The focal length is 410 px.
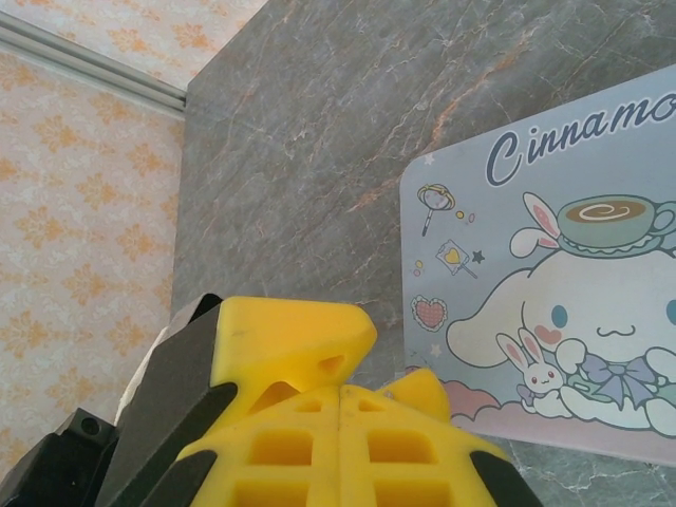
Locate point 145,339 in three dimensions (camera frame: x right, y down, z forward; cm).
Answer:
(-29.9, 13.6, 62.2)

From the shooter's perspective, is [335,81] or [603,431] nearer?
[603,431]

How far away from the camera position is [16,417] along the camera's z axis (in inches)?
19.74

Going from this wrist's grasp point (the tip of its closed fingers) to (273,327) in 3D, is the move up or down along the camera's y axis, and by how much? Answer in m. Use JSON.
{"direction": "up", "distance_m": 0.017}

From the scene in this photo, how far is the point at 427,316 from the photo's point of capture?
19.3cm

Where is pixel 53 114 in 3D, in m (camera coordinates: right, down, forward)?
(-0.420, -0.197, 0.594)

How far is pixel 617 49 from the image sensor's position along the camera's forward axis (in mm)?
220

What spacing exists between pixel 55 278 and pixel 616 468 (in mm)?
638

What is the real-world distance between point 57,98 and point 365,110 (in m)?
0.513

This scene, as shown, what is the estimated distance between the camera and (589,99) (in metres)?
0.155

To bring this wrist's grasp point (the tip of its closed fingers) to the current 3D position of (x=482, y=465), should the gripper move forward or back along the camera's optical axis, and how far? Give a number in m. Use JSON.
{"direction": "back", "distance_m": 0.033}

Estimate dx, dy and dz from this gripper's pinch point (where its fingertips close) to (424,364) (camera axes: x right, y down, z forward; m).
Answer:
(0.037, 0.018, 0.097)

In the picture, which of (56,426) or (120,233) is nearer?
(56,426)

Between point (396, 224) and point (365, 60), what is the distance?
0.159 metres

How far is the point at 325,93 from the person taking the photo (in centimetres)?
40.0

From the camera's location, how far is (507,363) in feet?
0.536

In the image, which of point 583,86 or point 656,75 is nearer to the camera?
point 656,75

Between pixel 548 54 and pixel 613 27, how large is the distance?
33mm

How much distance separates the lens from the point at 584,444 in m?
0.140

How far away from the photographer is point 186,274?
56.2 cm

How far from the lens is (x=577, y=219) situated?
0.500ft

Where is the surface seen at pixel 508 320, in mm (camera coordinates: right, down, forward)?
(67, 28, 166)

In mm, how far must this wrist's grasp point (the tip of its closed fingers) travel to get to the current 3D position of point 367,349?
14

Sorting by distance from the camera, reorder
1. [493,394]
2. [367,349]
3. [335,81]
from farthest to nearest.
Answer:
[335,81], [493,394], [367,349]

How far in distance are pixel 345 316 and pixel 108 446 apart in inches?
3.21

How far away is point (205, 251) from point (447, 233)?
0.409 m

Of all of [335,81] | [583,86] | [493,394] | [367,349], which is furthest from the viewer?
[335,81]
